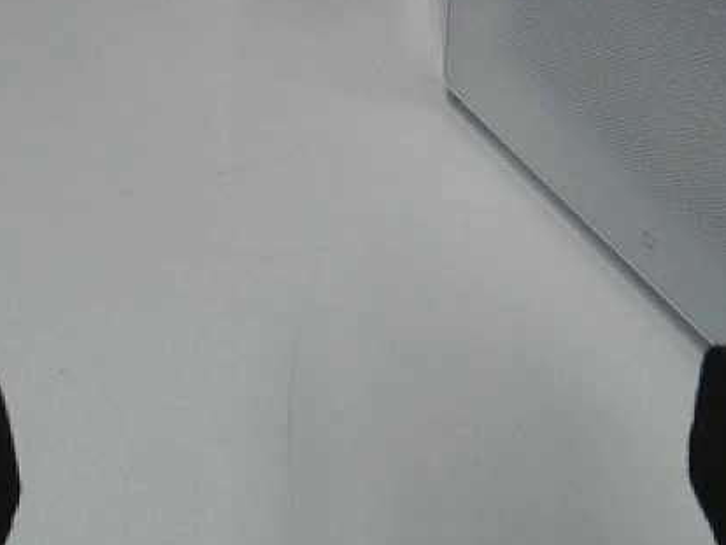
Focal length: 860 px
Q1. Depth of the spot at pixel (383,179) from the viewer?
A1. I'd say 514 millimeters.

Q2. Depth of the spot at pixel (449,132) from the viewer?
A2. I'd say 536 millimeters.

Q3. Depth of the spot at pixel (507,360) from the viewer?
A3. I'd say 431 millimeters.

Q4. Depth of the spot at pixel (160,148) from the viewer?
A4. I'd say 541 millimeters.

Q5. Depth of the spot at pixel (516,302) from the viewer?
A5. I'd say 453 millimeters.

Q6. Depth of the spot at pixel (0,537) from the viewer?
A6. I'd say 119 millimeters.

Q7. Is the gap between the camera and the spot at pixel (723,104) smaller than 190 millimeters? True or false?
A7. false

Q8. What distance is there between the spot at pixel (507,360) and the spot at pixel (723,104)?
A8. approx 157 millimeters

